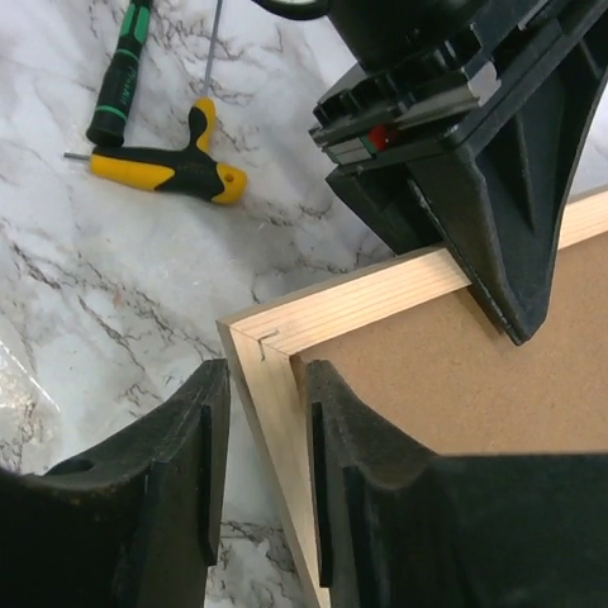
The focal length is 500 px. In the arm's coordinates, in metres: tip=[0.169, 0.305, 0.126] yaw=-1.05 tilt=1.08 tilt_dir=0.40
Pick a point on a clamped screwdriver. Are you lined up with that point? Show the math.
Clamped screwdriver: pixel (189, 171)
Going straight down, the gripper lands at: (267, 373)
Offset right in the picture ≈ -0.024 m
Offset up in the picture ≈ 0.106 m
Picture right, in the arm's axes = (cos(yaw), sin(yaw)) = (cos(-1.05), sin(-1.05)) = (0.498, -0.867)
Picture up, in the arm's axes = (-sin(yaw), cos(yaw)) = (0.867, 0.498)
Move = offset right × picture right + offset up × picture up = -0.024 × (0.498, -0.867) + 0.106 × (0.867, 0.498) = (0.080, 0.074) m
New position = tip + move = (0.169, 0.305) + (0.080, 0.074) = (0.249, 0.379) m
Length of the move = √(0.080² + 0.074²) = 0.109 m
Lined up (within 0.02 m)? 0.109 ≥ 0.02, so no
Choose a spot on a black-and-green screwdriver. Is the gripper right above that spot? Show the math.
Black-and-green screwdriver: pixel (115, 95)
Going straight down, the gripper lands at: (267, 373)
Offset right in the picture ≈ -0.062 m
Offset up in the picture ≈ 0.144 m
Picture right, in the arm's axes = (cos(yaw), sin(yaw)) = (cos(-1.05), sin(-1.05)) = (0.498, -0.867)
Picture up, in the arm's axes = (-sin(yaw), cos(yaw)) = (0.867, 0.498)
Move = offset right × picture right + offset up × picture up = -0.062 × (0.498, -0.867) + 0.144 × (0.867, 0.498) = (0.094, 0.125) m
New position = tip + move = (0.169, 0.305) + (0.094, 0.125) = (0.263, 0.430) m
Length of the move = √(0.094² + 0.125²) = 0.156 m
Lined up (within 0.02 m)? 0.156 ≥ 0.02, so no
